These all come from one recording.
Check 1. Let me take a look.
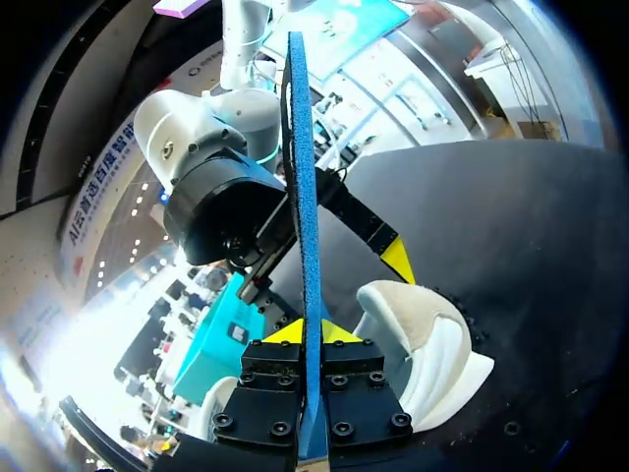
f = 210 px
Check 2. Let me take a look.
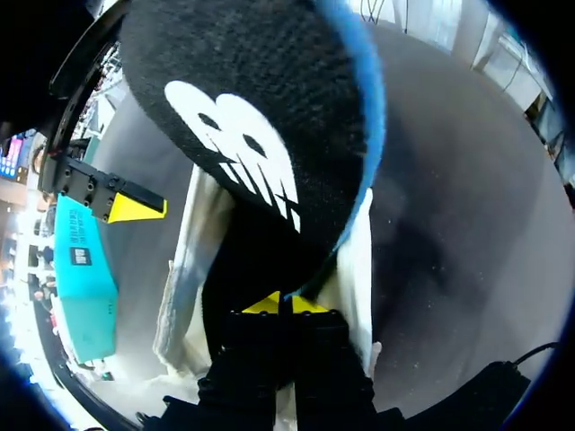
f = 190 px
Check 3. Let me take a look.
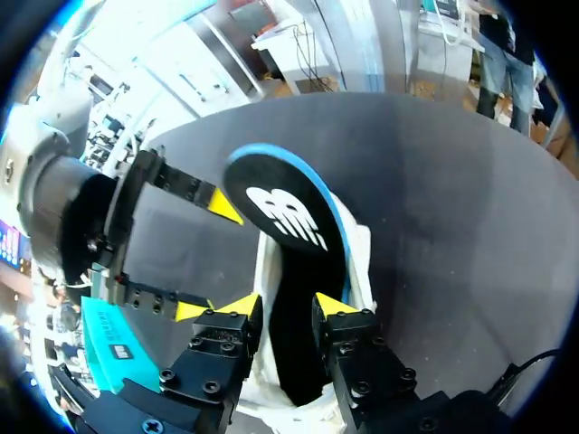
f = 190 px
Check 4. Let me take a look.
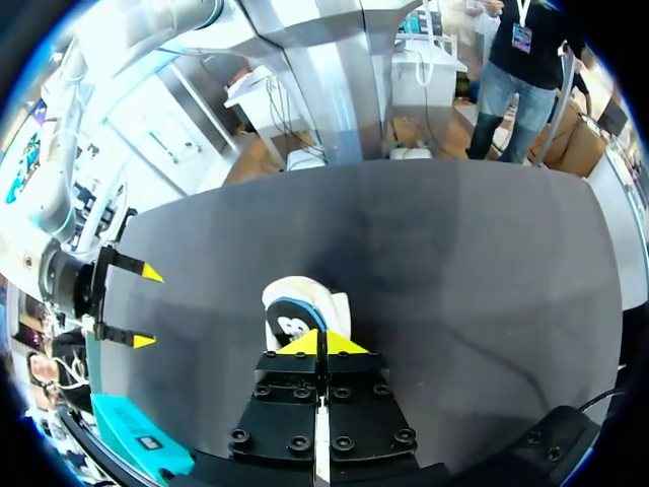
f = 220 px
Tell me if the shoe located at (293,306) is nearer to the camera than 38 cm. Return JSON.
{"result": true}
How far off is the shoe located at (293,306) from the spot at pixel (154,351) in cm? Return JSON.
{"result_cm": 44.1}
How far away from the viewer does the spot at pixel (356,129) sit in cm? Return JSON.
{"result_cm": 60.3}
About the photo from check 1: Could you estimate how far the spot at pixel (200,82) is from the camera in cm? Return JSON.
{"result_cm": 415.6}
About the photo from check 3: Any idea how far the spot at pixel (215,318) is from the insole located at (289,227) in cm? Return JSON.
{"result_cm": 7.0}
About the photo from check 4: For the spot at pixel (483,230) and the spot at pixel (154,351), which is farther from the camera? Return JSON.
{"result": "spot at pixel (154,351)"}
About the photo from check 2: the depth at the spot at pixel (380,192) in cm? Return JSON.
{"result_cm": 13.6}
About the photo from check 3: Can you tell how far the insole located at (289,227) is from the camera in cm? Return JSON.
{"result_cm": 12.0}
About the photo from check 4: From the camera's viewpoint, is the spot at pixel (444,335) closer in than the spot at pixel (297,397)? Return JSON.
{"result": false}
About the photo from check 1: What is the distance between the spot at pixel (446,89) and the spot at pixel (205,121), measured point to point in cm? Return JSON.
{"result_cm": 195.6}
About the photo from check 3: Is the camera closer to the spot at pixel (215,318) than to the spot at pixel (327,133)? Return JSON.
{"result": true}
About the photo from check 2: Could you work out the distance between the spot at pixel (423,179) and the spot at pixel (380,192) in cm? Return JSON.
{"result_cm": 4.3}
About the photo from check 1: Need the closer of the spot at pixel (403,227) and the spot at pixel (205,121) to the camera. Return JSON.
{"result": "spot at pixel (205,121)"}
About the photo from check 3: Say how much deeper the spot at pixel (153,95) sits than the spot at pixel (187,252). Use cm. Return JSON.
{"result_cm": 95.6}
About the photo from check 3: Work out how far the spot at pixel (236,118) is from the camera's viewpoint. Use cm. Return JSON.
{"result_cm": 38.0}
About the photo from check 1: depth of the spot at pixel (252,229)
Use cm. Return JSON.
{"result_cm": 14.6}
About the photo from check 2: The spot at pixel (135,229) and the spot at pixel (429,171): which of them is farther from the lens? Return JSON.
{"result": "spot at pixel (135,229)"}
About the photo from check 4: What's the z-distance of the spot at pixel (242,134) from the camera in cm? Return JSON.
{"result_cm": 188.1}
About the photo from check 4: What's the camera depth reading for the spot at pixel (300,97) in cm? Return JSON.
{"result_cm": 57.8}
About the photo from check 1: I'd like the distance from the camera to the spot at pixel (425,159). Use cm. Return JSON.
{"result_cm": 39.0}
